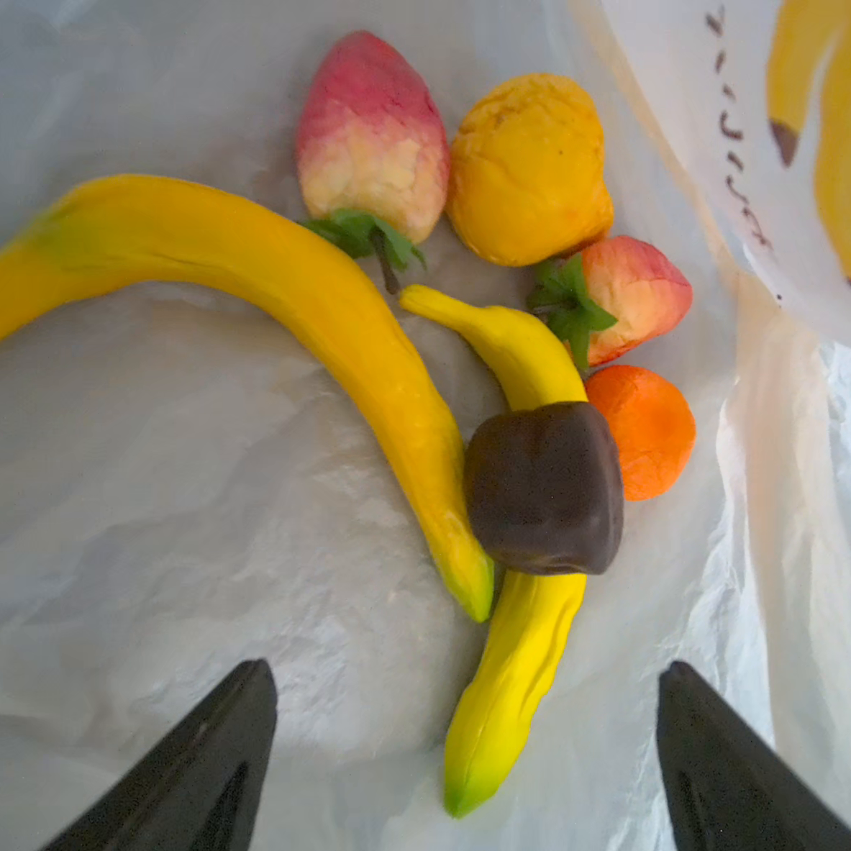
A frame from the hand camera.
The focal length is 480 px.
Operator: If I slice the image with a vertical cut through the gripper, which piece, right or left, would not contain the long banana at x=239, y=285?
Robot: right
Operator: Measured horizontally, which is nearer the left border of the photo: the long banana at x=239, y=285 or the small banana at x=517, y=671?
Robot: the long banana
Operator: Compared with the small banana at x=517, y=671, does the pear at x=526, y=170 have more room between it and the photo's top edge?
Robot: no
